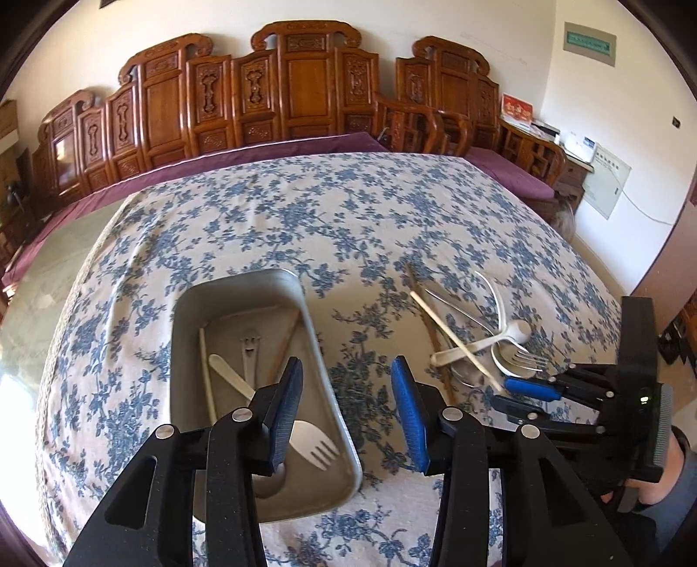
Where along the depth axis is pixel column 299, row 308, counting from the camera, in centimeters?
Around 27.8 cm
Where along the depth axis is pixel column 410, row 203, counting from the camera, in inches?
Around 18.2 in
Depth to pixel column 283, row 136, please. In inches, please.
Around 42.3 in
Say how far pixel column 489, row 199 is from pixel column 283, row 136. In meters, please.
Around 0.991 m
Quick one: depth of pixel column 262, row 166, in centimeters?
Around 56.4 cm
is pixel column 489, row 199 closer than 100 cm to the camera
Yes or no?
Yes
